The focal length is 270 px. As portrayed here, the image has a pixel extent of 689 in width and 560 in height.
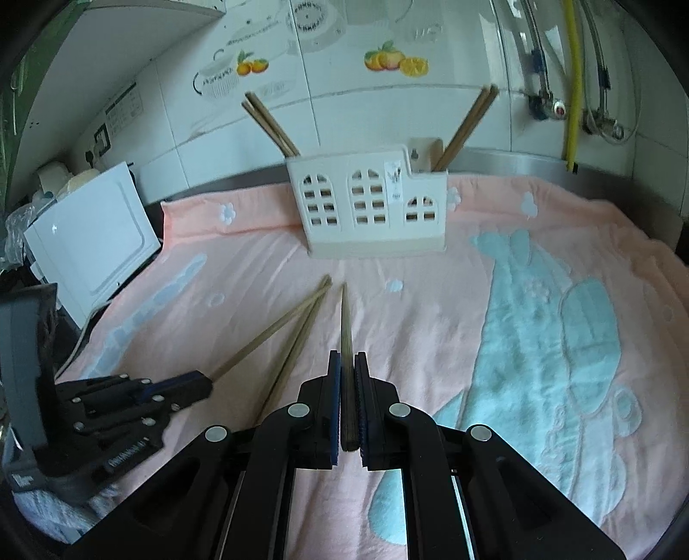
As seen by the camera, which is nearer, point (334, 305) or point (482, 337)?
point (482, 337)

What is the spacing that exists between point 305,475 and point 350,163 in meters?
0.30

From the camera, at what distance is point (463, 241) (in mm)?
345

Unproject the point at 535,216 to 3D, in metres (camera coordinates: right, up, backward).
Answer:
(0.327, 0.131, -0.352)

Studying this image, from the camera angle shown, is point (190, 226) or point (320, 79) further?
point (190, 226)

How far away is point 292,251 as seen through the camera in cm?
39.3

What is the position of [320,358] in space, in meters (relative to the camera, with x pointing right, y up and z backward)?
(-0.021, -0.058, -0.232)

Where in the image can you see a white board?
(91, 241)

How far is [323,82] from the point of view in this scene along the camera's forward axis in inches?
13.02

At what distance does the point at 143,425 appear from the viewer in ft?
0.33

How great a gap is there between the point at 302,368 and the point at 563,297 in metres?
0.29

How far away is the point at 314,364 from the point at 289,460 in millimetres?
168

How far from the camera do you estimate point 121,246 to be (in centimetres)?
42.2

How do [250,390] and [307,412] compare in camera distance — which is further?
[250,390]

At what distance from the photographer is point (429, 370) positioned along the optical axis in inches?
7.93

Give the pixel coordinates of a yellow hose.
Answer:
(575, 82)

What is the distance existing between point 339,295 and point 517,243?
0.892 ft

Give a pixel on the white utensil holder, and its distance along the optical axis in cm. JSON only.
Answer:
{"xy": [370, 207], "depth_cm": 30.6}

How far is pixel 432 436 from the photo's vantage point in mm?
66

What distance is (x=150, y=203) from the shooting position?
1.753 feet
